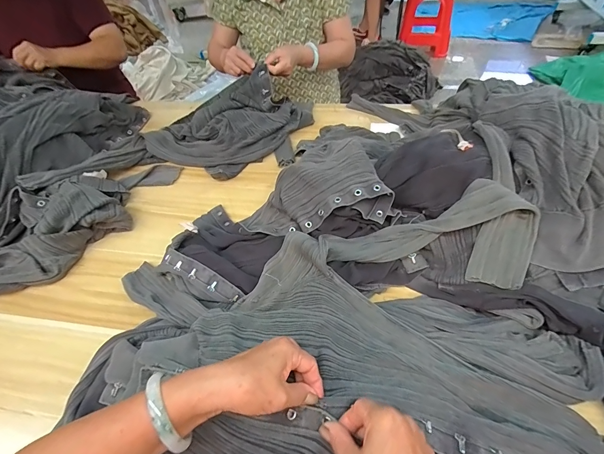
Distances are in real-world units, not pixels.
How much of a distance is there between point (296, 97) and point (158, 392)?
927 mm

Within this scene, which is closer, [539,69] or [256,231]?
[256,231]

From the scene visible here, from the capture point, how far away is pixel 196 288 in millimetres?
488

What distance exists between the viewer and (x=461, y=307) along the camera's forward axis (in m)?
0.460

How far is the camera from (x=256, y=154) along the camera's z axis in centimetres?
72.3

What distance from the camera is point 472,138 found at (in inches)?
21.84

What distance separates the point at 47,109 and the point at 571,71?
2.747 m

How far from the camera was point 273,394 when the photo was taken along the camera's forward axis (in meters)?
0.287

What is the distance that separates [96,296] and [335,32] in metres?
0.885

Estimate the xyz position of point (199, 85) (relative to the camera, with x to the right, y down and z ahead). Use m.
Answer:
(-0.770, -1.059, 2.361)

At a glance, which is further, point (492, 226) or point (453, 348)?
point (492, 226)

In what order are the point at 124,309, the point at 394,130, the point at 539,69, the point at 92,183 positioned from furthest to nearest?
the point at 539,69, the point at 394,130, the point at 92,183, the point at 124,309

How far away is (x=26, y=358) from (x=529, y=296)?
72.4 cm

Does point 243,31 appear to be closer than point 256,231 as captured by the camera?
No

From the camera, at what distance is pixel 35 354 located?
1.547 ft

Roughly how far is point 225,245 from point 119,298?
19.3cm

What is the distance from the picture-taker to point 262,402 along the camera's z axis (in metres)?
0.285

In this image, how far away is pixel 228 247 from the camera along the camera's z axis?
1.790ft

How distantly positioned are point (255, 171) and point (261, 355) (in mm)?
492

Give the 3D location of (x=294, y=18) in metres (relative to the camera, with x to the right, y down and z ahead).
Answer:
(-0.021, -0.574, 0.867)

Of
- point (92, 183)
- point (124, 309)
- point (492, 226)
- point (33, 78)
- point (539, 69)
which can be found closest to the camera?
point (492, 226)

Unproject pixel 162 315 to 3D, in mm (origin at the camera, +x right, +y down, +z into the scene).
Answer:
(-208, 131, 468)

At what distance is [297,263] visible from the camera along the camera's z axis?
488 millimetres
